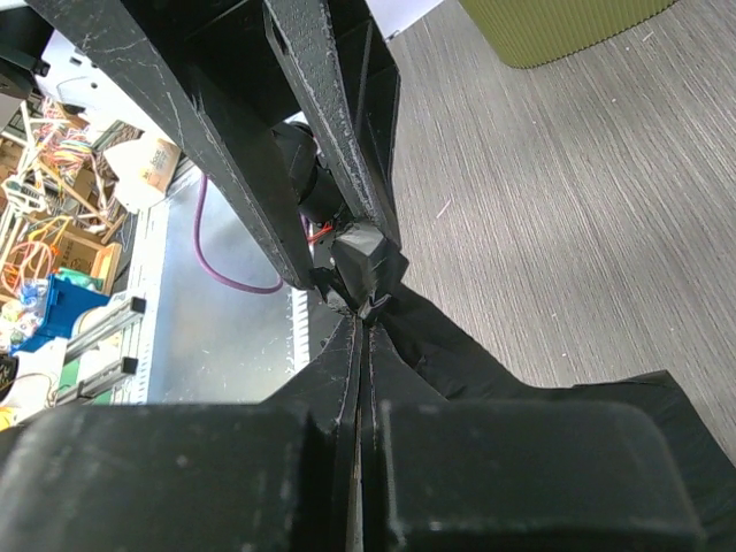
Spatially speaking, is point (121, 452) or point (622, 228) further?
point (622, 228)

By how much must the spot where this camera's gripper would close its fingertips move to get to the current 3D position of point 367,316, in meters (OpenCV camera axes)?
(0.002, -0.005, -0.009)

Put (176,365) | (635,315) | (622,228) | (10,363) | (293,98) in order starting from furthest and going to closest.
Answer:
(10,363) > (176,365) > (622,228) > (635,315) > (293,98)

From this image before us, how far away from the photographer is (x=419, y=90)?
1.890ft

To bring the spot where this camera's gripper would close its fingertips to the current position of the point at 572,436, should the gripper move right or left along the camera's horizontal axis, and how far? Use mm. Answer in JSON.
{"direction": "right", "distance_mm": 18}

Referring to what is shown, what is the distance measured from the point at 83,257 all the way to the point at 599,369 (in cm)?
330.7

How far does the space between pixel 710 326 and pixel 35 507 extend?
15.24 inches

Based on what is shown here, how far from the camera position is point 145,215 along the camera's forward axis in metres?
0.961

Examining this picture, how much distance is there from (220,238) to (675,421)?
2.150 feet

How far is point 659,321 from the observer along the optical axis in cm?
33.3

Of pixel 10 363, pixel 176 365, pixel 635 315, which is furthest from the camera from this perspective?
pixel 10 363

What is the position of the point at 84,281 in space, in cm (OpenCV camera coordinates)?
(-171.7, 3.4, 268.7)

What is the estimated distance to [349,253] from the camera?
14.3cm

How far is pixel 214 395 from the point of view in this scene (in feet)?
2.038

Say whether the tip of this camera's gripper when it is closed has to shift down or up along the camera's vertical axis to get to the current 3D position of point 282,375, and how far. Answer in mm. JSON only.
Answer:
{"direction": "down", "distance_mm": 105}

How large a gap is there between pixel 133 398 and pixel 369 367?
774 mm

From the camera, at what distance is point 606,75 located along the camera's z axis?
1.393 feet

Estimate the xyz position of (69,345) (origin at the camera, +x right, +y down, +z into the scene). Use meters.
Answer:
(-0.622, 0.145, 0.924)

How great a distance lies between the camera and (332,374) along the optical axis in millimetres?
94

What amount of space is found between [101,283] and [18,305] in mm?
583

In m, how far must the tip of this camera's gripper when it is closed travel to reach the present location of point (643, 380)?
0.276

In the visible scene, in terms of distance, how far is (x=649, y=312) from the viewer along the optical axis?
34.0 centimetres

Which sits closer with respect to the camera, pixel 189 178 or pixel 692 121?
pixel 692 121

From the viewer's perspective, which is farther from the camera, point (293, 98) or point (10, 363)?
point (10, 363)

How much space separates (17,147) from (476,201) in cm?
417.7

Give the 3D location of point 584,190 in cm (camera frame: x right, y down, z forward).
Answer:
(19.3, -7.6, 40.1)

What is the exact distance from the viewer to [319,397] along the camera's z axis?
82mm
